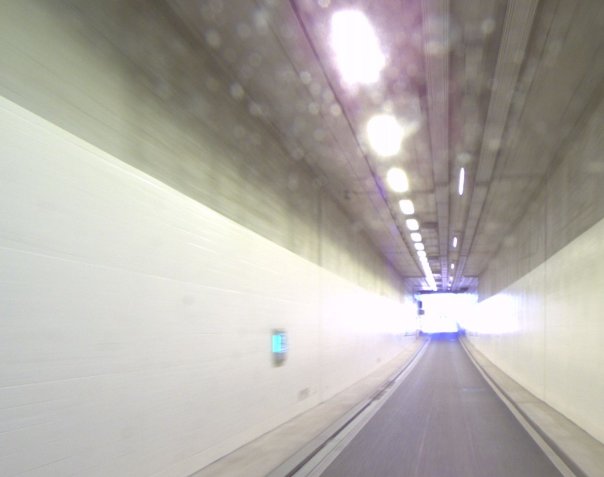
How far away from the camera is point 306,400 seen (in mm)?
8927

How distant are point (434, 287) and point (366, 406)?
3090 centimetres

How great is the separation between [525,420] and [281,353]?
4.52m

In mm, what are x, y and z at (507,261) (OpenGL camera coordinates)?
(6840, -604, -14694)

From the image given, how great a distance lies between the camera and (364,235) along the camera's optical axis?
52.1ft

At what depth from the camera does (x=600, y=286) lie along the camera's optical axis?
5.42 metres

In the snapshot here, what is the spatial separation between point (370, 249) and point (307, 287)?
26.1ft

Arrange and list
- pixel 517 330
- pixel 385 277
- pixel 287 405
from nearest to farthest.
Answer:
pixel 287 405, pixel 517 330, pixel 385 277

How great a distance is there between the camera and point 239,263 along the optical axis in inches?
265

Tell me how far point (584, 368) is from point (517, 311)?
6.97 meters

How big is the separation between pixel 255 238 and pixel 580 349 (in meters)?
5.16

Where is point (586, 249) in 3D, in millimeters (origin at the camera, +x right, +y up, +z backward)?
(4107, -66, -6188)

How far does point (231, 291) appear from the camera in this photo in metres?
6.39

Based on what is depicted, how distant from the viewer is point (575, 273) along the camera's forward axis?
6647 mm

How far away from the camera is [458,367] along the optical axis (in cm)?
1790

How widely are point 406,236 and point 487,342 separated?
32.1 feet

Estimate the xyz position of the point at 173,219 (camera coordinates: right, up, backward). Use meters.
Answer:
(-1.27, 0.16, -5.30)

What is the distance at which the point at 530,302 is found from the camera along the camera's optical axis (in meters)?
10.4

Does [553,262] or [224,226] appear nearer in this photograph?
[224,226]

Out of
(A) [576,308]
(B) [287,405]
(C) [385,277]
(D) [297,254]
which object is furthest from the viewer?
(C) [385,277]

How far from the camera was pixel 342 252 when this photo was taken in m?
12.6

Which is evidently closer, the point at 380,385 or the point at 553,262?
the point at 553,262

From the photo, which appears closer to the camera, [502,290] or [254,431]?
[254,431]
